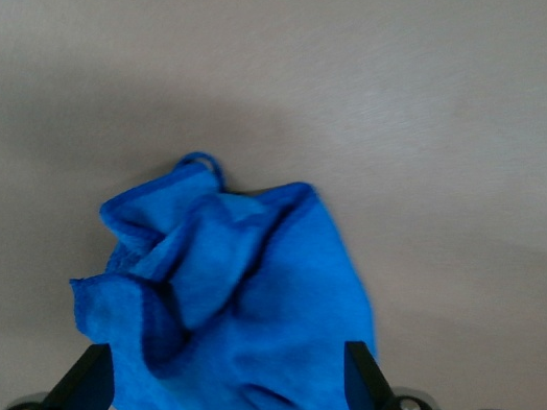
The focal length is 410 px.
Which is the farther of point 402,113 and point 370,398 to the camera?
point 402,113

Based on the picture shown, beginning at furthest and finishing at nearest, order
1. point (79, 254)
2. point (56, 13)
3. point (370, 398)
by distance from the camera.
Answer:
point (79, 254) → point (56, 13) → point (370, 398)

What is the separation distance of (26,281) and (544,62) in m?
0.273

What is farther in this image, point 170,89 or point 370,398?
point 170,89

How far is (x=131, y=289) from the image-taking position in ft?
0.567

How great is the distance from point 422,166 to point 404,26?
0.065m

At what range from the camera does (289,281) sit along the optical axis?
0.191 meters

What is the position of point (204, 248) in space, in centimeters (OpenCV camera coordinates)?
(-3.1, 1.9, 17.8)

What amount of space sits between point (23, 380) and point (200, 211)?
5.76 inches

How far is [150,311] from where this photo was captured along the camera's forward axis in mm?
173

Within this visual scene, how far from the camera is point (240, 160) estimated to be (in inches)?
7.63

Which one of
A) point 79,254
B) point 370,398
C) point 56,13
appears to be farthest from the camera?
point 79,254

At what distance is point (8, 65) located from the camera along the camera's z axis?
0.179 m

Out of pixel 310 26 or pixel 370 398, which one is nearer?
pixel 370 398

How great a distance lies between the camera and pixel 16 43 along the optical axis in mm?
177

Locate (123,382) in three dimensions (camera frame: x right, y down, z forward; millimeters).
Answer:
(-70, 83, 184)

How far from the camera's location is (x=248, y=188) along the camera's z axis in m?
0.197

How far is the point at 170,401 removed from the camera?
0.178 m

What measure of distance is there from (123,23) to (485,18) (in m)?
0.163

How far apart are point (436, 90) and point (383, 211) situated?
0.062 m

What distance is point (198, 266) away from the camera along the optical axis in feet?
0.588

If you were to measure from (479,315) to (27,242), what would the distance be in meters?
0.237

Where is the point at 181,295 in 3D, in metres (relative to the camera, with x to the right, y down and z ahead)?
(-0.042, 0.041, 0.180)
